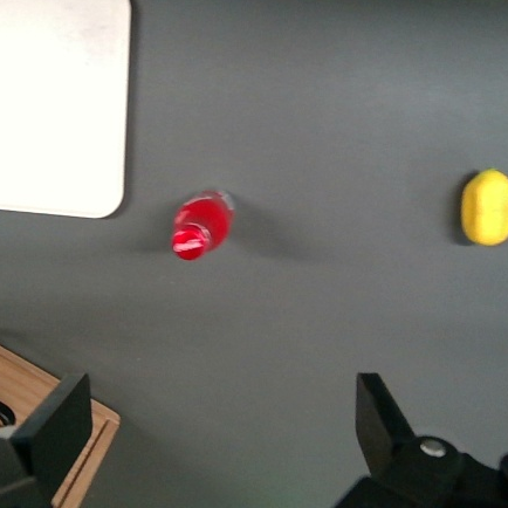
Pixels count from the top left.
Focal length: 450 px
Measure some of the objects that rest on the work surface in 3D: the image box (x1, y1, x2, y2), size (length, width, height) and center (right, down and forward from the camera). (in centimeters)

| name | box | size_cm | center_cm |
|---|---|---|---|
| red bottle | [172, 191, 234, 260] | [4.7, 4.0, 18.5] | [-4.4, -4.0, 44.6] |

